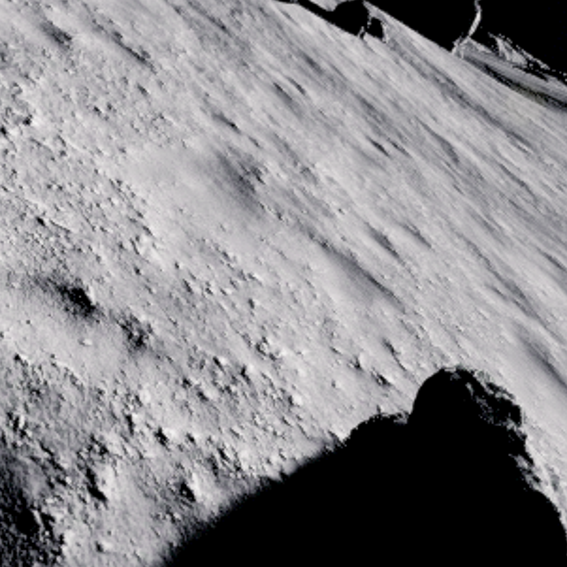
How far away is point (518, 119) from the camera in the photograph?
32037 mm

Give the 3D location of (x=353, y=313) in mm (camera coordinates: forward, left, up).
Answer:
(5462, -645, -241)

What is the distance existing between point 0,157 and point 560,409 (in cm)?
554

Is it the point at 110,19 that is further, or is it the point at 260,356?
the point at 110,19

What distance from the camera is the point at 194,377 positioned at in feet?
12.8

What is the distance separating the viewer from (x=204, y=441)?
3.57m

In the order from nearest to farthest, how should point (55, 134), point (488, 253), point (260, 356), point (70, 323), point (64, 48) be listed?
point (70, 323) < point (260, 356) < point (55, 134) < point (64, 48) < point (488, 253)

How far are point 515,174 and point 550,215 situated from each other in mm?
3016

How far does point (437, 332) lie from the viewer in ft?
19.9

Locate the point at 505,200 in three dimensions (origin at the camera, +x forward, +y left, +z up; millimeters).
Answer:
(13567, -5284, 1940)

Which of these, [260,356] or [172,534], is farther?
[260,356]

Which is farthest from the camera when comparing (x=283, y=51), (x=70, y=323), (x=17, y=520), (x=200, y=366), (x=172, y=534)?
(x=283, y=51)

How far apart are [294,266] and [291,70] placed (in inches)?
287

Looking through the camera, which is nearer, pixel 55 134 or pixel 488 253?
pixel 55 134

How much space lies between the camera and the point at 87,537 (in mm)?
2904

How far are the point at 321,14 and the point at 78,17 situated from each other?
15.7 m

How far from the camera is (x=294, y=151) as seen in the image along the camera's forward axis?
7.97 metres

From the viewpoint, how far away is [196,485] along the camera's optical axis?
3343 millimetres

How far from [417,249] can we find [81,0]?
17.4 feet

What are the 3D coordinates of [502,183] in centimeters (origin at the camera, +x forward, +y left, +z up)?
(1517, -583, 263)

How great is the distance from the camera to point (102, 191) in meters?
4.86

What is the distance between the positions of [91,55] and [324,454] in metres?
4.99

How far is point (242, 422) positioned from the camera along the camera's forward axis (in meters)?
3.81
